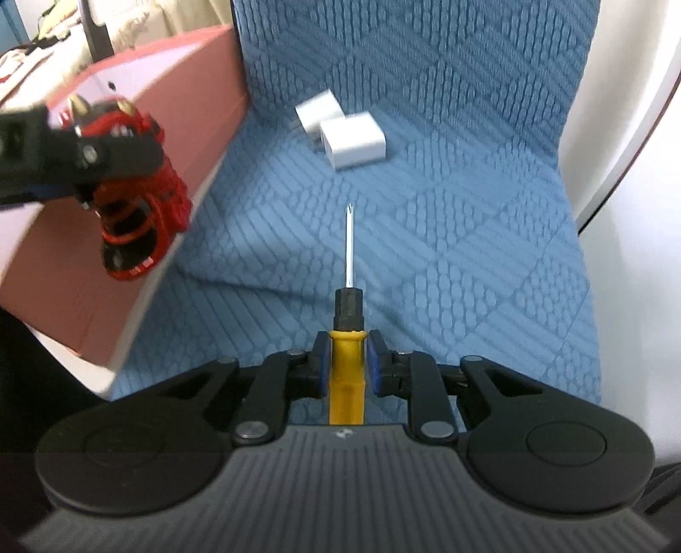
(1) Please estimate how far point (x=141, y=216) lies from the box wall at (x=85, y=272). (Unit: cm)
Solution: 10.0 centimetres
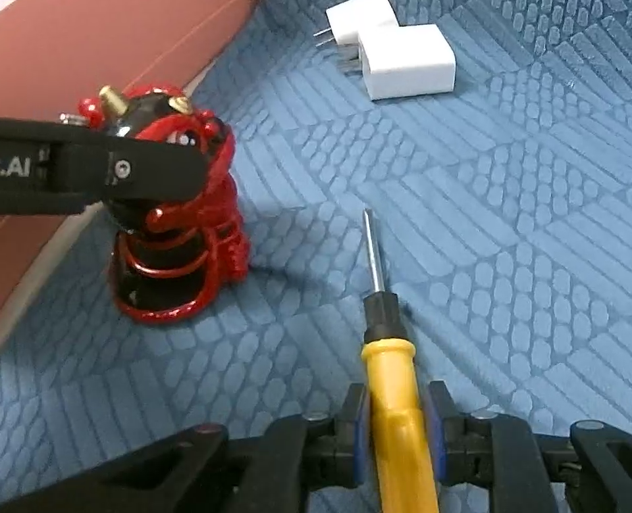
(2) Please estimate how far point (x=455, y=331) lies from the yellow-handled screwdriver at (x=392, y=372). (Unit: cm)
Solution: 6.3 centimetres
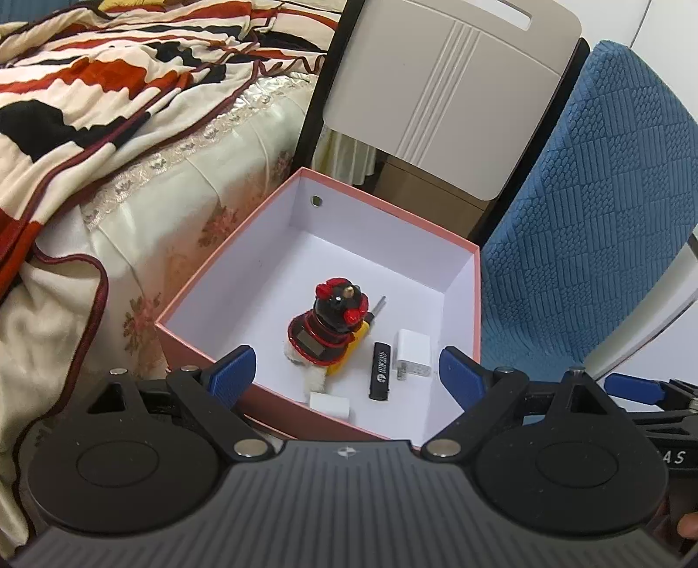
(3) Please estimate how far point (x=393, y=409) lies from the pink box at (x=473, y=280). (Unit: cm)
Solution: 21.3 centimetres
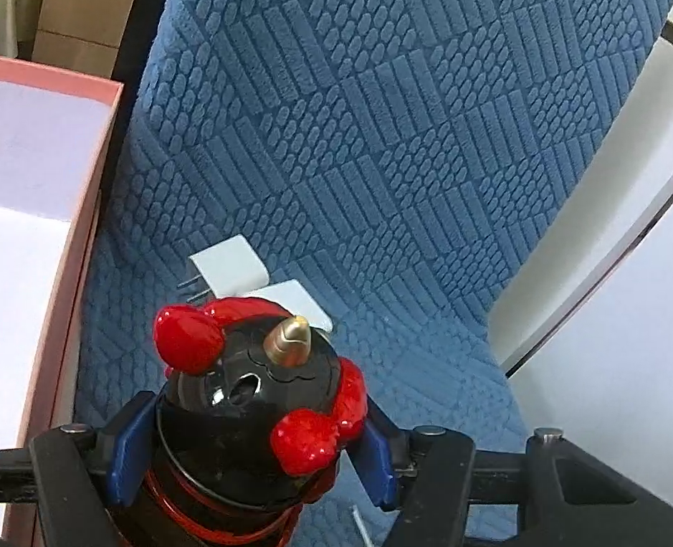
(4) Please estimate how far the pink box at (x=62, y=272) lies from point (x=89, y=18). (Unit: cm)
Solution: 87.3 centimetres
